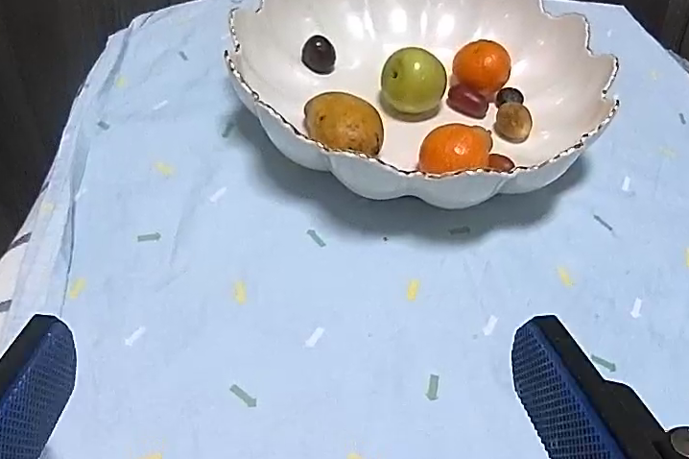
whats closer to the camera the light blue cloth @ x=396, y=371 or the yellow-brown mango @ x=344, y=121 The light blue cloth is the nearer one.
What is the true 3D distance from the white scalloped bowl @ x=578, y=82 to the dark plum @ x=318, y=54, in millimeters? ~204 mm
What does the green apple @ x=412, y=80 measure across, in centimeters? The green apple @ x=412, y=80: about 5.0 cm.
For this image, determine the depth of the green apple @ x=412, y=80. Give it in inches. About 16.0 in.
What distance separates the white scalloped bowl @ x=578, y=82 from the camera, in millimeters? Its depth is about 406 mm.
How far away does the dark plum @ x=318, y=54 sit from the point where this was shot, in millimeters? 461 mm.
